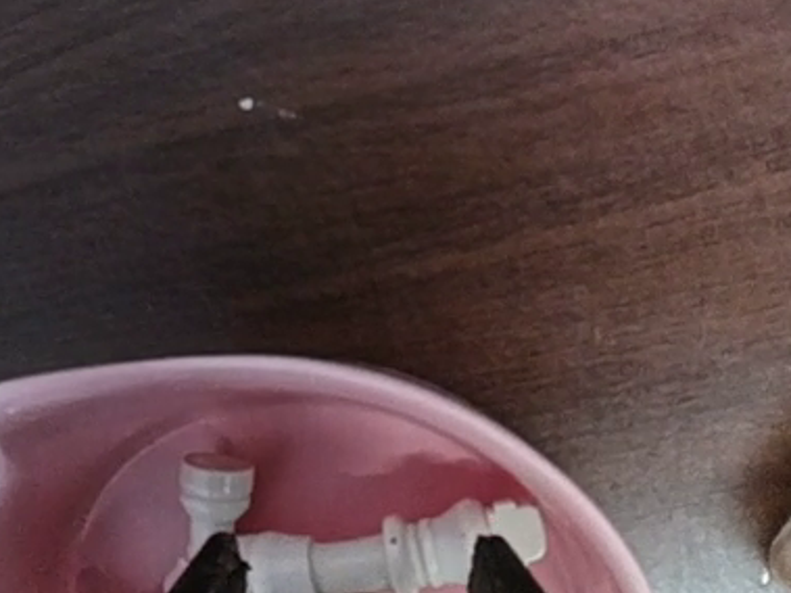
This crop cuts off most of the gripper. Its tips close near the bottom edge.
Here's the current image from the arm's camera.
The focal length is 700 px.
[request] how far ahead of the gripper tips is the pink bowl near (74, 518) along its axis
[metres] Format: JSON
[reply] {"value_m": 0.020}
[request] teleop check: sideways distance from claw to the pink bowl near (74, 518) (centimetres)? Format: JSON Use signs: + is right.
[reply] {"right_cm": -5.5}
